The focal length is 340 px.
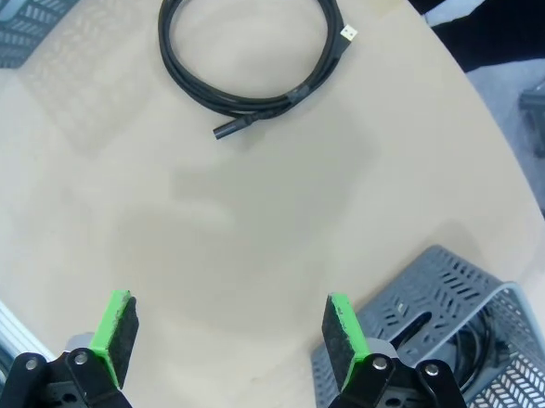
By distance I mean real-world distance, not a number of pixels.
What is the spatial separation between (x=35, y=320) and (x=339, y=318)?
16.48 inches

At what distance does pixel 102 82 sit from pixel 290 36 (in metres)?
0.18

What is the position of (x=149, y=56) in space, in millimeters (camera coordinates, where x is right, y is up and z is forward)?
(-116, 140, 284)

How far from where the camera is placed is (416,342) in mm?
246

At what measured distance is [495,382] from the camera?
1.262 feet

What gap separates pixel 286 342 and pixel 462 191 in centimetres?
25.7

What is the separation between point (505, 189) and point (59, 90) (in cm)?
50.1

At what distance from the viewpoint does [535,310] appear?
1.228ft

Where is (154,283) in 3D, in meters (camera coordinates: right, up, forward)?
(-0.124, -0.083, 0.336)

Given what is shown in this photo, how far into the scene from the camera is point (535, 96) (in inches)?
41.78

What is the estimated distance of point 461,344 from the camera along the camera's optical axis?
351mm

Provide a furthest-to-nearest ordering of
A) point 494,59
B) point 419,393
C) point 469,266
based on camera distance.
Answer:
point 494,59
point 469,266
point 419,393

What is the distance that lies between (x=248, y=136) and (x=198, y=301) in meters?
0.18

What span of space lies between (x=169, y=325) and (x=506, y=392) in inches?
18.97

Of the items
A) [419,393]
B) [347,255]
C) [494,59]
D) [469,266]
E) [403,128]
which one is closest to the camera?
[419,393]

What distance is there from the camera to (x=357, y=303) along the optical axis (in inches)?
13.80

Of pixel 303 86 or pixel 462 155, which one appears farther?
pixel 462 155

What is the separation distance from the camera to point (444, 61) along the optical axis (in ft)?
0.97

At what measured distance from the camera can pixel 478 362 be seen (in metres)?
0.34

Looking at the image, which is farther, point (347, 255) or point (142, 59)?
point (347, 255)

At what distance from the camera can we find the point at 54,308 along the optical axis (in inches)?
13.38

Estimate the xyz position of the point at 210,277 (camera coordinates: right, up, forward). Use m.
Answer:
(-0.064, -0.075, 0.336)

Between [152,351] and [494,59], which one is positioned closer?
[152,351]
